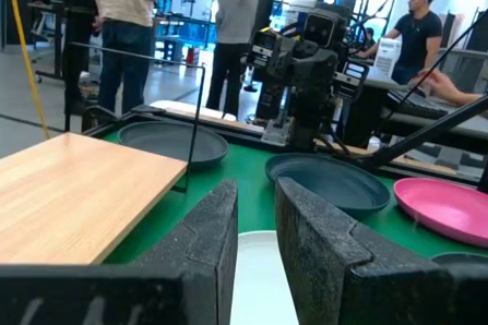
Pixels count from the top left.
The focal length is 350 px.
three-part gripper move to the white plate at 262,301: right: 2.7 cm, down: 21.3 cm, forward: 17.2 cm
alignment offset from the gripper axis to the plank at 47,207: left: 19.4 cm, down: 13.9 cm
end effector to the plank at 47,207 axial: 22.2 cm
